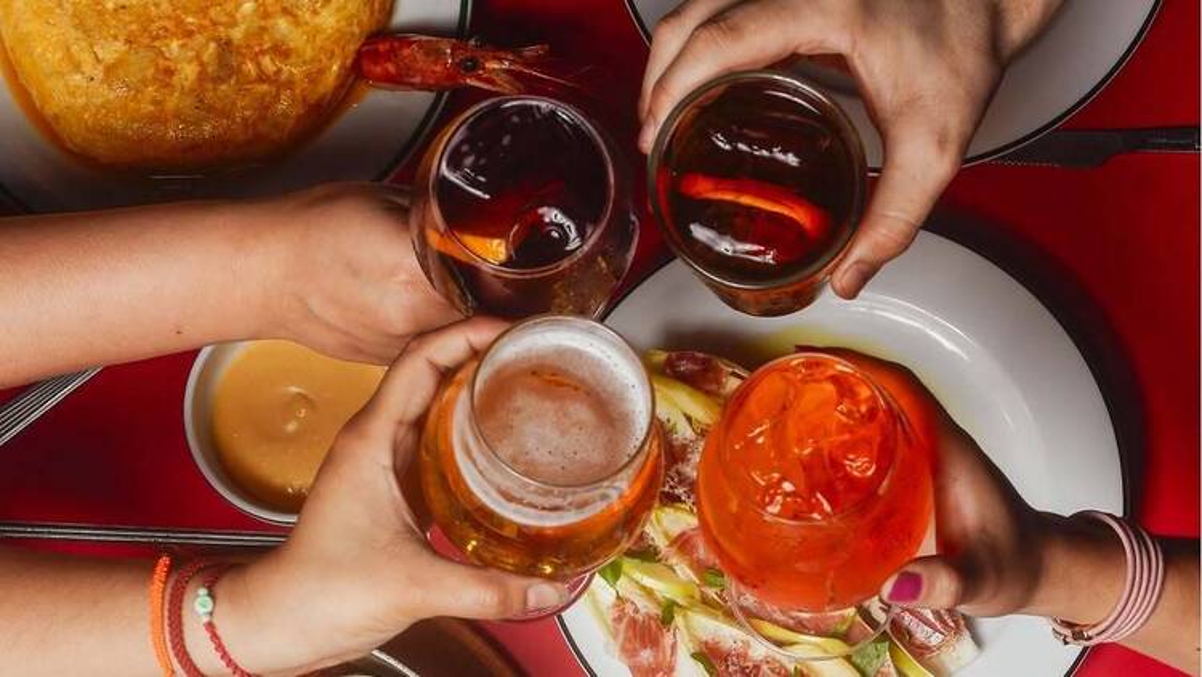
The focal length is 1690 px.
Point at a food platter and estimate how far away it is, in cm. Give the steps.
Pixel: (955, 363)
Edge pixels: (614, 310), (1119, 454)
Apparent span = √((1119 − 614)² + (454 − 310)²) = 525 px
Actual span ≈ 24.9 cm
Distance from the camera = focal length × actual span / apparent span = 1690 × 24.9 / 525 = 80.2 cm
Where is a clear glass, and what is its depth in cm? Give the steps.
Pixel: (813, 501)
Edge pixels: (810, 353), (816, 655)
Apparent span = √((816 − 810)² + (655 − 353)²) = 302 px
Actual span ≈ 12.2 cm
Distance from the camera = focal length × actual span / apparent span = 1690 × 12.2 / 302 = 68.3 cm
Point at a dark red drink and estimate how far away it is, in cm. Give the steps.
Pixel: (758, 188)
Edge pixels: (742, 76), (774, 313)
Apparent span = √((774 − 742)² + (313 − 76)²) = 239 px
Actual span ≈ 9.8 cm
Distance from the camera = focal length × actual span / apparent span = 1690 × 9.8 / 239 = 69.3 cm
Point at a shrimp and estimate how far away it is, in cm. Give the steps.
Pixel: (447, 64)
Edge pixels: (354, 60), (569, 84)
Apparent span = √((569 − 354)² + (84 − 60)²) = 216 px
Actual span ≈ 10.3 cm
Distance from the camera = focal length × actual span / apparent span = 1690 × 10.3 / 216 = 80.6 cm
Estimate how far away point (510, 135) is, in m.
0.677
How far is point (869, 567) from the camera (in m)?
0.687
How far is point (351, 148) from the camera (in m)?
0.815
